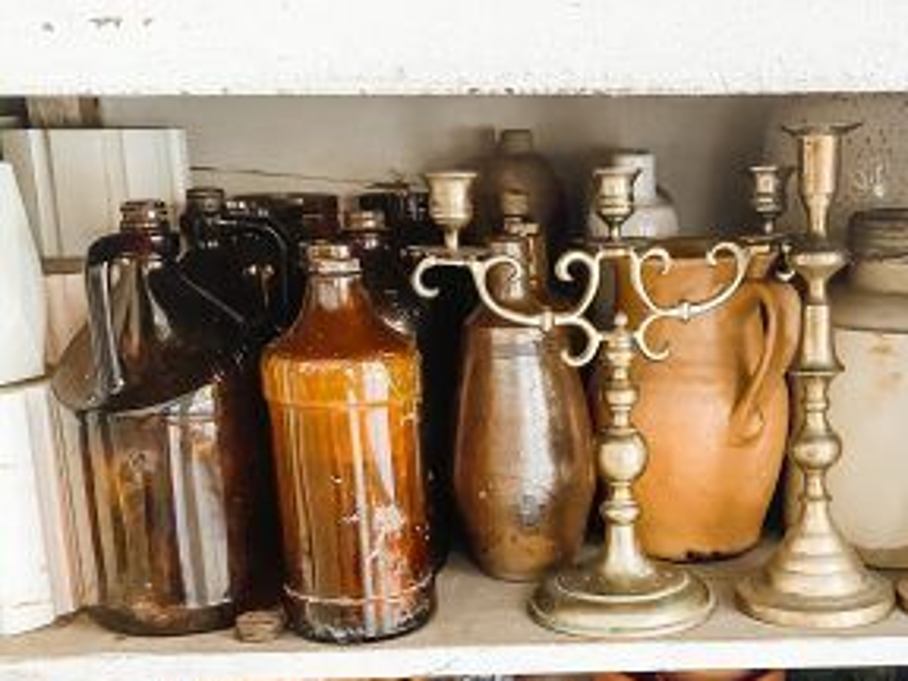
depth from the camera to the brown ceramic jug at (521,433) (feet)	4
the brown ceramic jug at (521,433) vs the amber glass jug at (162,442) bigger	amber glass jug
